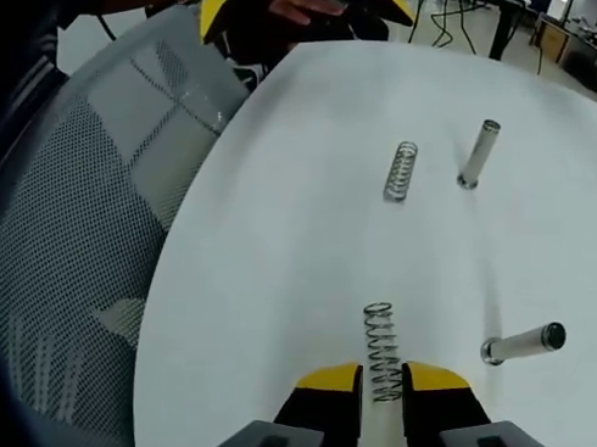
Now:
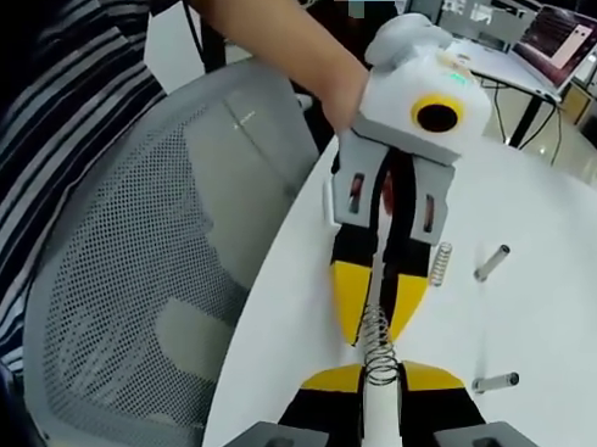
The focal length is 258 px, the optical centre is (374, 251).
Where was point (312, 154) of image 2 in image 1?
[241, 94]
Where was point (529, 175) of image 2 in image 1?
[512, 80]
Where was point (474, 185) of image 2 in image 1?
[442, 87]
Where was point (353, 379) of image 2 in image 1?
on the gripper
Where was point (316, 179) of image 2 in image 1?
[240, 116]
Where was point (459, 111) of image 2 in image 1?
moved
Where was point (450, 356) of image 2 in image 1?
[437, 306]
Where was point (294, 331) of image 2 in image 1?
[197, 298]
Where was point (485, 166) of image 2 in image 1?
[454, 71]
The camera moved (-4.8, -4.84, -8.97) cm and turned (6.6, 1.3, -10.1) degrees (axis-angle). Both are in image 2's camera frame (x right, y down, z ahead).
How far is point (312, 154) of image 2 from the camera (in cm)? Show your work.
Same point in image 1: (241, 94)
Lens distortion: too large to triangulate
Estimated depth ≈ 34.9 cm
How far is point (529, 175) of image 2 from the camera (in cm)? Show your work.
Same point in image 1: (512, 80)
Lens distortion: too large to triangulate
Estimated depth ≈ 43.0 cm
